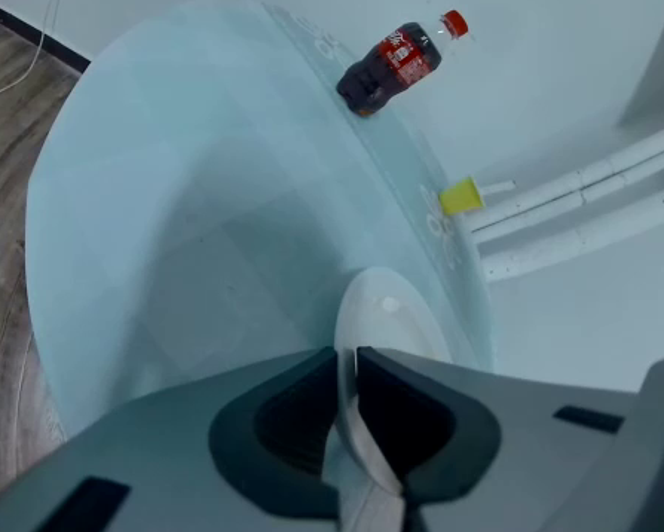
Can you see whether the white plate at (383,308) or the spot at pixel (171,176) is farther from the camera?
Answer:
The white plate at (383,308) lies farther out.
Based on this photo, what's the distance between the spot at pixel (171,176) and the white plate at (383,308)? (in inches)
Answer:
roughly 5.5 in
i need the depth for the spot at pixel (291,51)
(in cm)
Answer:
I'd estimate 17.4 cm.
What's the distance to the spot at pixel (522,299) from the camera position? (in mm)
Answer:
Close to 642 mm.
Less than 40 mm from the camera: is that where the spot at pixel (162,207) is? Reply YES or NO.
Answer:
NO
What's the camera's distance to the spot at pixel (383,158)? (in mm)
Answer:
253 mm or so.
